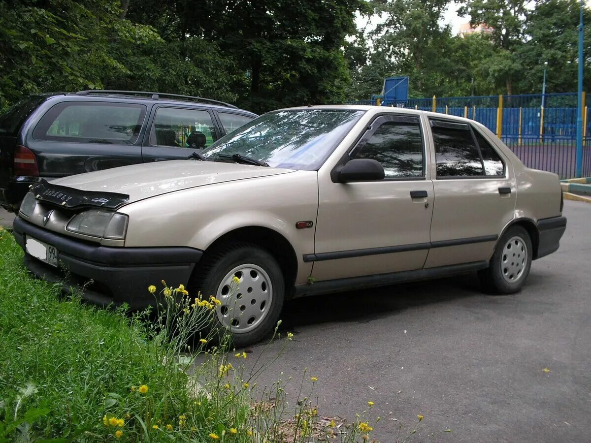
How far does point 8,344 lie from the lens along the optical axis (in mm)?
2998

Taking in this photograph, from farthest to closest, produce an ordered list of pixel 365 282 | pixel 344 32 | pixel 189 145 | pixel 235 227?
pixel 344 32 → pixel 189 145 → pixel 365 282 → pixel 235 227

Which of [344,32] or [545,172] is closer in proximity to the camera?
[545,172]

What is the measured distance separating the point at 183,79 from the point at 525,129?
11088 mm

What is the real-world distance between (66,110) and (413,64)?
5433 cm

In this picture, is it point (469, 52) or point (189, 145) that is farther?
point (469, 52)

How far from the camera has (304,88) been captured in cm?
2350

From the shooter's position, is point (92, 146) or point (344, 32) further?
point (344, 32)

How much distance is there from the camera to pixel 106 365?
282 centimetres

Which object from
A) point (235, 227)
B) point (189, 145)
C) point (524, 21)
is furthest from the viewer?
point (524, 21)

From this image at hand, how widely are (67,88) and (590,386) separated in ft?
31.8

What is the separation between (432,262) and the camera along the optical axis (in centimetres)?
534

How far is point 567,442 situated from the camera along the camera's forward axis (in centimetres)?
317

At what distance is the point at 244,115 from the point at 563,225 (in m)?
4.19

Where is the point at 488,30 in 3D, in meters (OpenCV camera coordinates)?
(17.84, -17.66, 58.16)

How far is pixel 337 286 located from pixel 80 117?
3.96 m

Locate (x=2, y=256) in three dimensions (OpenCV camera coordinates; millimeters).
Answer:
(-2356, 283, 5062)

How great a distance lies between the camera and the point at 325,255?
14.8ft

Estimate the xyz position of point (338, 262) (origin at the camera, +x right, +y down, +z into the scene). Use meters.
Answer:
(0.31, 0.30, 4.62)

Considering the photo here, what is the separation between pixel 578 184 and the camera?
16594 millimetres

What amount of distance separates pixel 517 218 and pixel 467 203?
78 cm

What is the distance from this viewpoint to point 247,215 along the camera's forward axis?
13.3 feet

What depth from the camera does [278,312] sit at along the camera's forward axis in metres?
4.31
